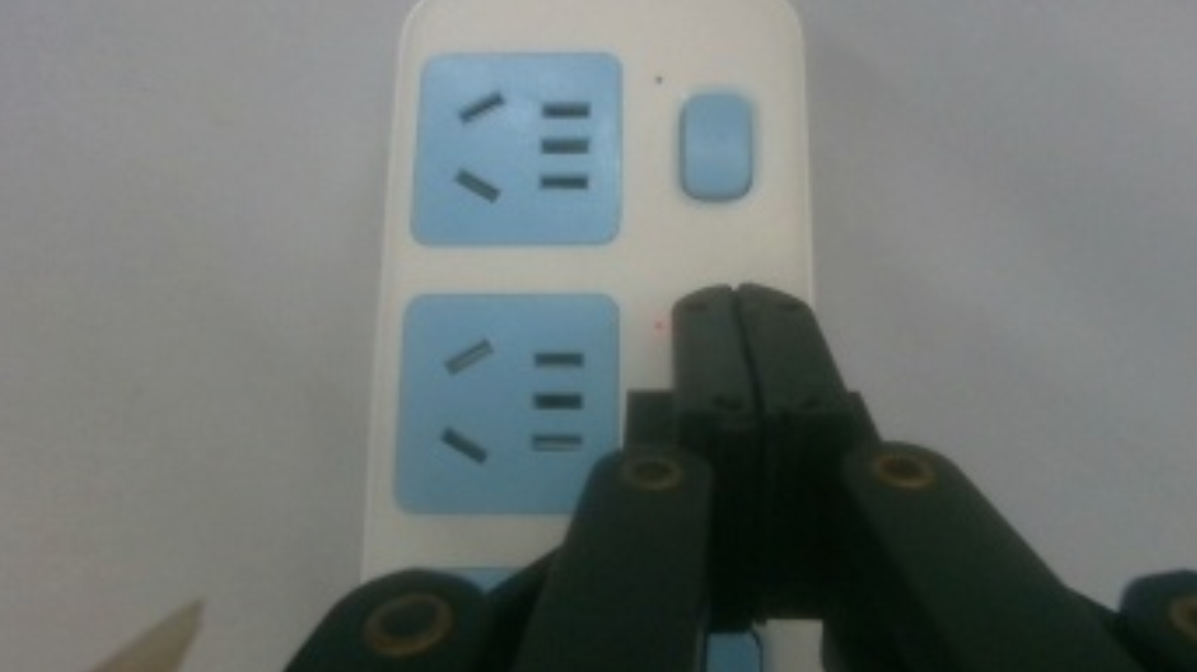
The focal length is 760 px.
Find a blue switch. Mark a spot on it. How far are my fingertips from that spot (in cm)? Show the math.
Where the fingertips would meet: at (727, 341), depth ≈ 11.2 cm
Blue switch: at (715, 145), depth ≈ 12.6 cm
Forward = object depth − fingertip depth = 12.6 − 11.2 = 1.4 cm
Right of the fingertips ≈ -0.1 cm
Down from the fingertips ≈ -3.2 cm
Total distance = √(forward² + right² + down²) = √(1.4² + (-0.1)² + (-3.2)²) = 3.5 cm
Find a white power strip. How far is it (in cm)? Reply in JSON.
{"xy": [603, 253], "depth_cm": 12.3}
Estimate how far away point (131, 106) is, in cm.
15.7
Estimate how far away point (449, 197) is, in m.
0.125
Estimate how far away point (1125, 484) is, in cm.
14.9
